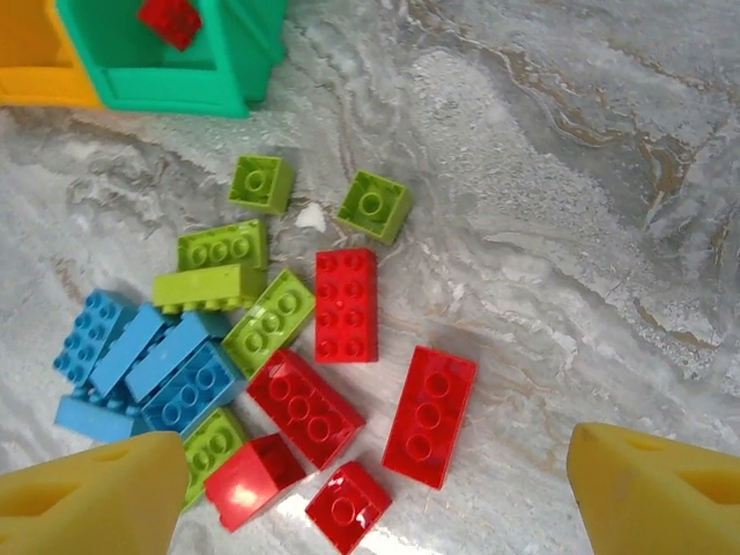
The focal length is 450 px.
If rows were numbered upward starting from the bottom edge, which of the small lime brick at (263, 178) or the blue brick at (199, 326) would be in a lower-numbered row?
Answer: the blue brick
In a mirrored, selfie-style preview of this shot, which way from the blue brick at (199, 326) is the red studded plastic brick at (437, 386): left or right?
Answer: left
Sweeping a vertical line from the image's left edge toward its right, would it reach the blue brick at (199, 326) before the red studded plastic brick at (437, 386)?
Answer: yes
